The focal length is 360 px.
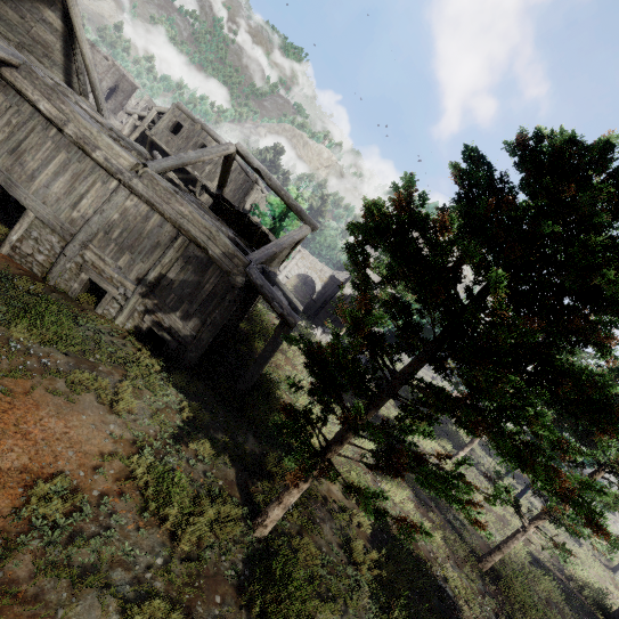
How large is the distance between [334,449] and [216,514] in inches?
109

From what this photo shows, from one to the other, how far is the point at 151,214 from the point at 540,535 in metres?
17.5

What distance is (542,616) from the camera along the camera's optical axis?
1233cm

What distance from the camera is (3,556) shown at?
472 cm

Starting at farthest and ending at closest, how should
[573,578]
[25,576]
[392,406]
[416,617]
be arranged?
[392,406], [573,578], [416,617], [25,576]

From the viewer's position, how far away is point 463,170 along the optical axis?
718cm

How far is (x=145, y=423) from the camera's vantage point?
8281mm

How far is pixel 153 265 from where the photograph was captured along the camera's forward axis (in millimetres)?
11773

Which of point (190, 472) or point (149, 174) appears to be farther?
point (149, 174)

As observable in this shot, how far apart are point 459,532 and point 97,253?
17034 millimetres

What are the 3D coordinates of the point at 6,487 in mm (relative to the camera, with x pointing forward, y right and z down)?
(5487, -4623, 2721)

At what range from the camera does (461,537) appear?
46.1 ft

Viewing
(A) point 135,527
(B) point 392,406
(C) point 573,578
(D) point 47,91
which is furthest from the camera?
(B) point 392,406

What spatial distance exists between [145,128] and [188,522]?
97.8ft

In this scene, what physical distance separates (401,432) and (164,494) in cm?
513

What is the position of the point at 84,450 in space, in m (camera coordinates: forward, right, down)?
(6.79, -4.23, 2.67)

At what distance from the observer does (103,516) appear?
6022 millimetres

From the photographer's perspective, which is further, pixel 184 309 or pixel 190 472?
pixel 184 309

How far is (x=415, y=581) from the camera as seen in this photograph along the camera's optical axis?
9.37 meters

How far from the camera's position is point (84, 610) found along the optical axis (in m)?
4.73

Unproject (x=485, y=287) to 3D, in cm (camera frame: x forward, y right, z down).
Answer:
(752, 362, -43)

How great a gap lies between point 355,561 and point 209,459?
4432 mm

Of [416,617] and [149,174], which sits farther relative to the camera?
[149,174]
